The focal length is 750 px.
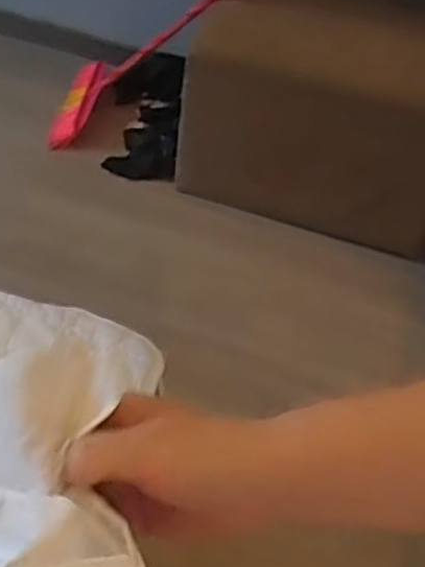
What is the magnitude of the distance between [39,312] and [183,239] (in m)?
0.940

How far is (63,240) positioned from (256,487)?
1556mm

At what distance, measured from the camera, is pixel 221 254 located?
65.85 inches

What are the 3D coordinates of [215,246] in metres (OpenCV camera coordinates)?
(0.006, -0.084, 1.702)

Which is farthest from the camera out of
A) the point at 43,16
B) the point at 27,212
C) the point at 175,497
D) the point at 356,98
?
the point at 43,16

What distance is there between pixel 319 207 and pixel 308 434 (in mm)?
1536

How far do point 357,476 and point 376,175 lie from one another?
4.866 ft

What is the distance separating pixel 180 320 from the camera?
1600 millimetres

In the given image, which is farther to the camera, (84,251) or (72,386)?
(84,251)

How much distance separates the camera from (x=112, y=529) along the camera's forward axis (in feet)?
1.100

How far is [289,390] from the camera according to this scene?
164.0cm

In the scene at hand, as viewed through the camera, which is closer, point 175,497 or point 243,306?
point 175,497

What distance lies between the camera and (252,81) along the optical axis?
1.553 metres

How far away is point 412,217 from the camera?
188.4cm

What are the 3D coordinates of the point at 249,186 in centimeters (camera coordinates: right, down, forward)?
(8.7, -23.5, 180.1)

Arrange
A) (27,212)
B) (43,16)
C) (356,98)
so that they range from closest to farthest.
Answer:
1. (356,98)
2. (27,212)
3. (43,16)

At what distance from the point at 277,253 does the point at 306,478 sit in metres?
1.341

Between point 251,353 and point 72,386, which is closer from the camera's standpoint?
point 72,386

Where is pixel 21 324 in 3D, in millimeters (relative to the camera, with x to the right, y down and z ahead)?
(-232, 49, 895)

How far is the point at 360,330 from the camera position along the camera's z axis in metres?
1.684

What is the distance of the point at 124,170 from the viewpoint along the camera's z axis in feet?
6.351

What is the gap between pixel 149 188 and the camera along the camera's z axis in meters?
1.857

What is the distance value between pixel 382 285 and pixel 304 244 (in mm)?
198
